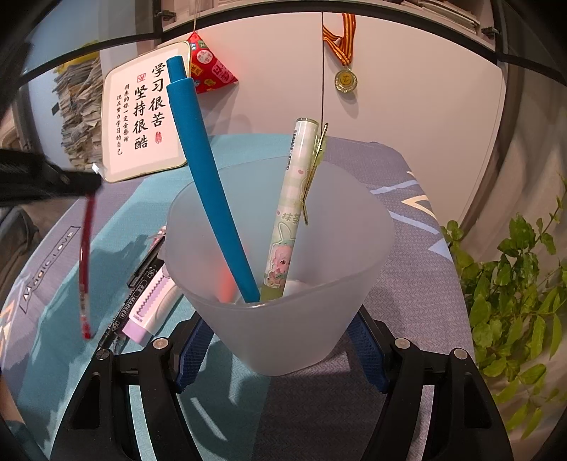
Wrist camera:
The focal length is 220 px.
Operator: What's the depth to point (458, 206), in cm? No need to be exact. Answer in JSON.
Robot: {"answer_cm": 54}
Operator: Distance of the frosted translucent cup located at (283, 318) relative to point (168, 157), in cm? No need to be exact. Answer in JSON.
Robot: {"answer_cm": 34}
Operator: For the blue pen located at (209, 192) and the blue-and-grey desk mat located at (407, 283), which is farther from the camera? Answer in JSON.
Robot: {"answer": "blue-and-grey desk mat"}
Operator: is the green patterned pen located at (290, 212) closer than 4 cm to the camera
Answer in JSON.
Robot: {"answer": false}
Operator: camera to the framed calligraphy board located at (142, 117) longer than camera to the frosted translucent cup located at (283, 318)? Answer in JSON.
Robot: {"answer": true}
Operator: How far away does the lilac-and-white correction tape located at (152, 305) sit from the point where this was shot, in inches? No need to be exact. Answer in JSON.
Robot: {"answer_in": 5}
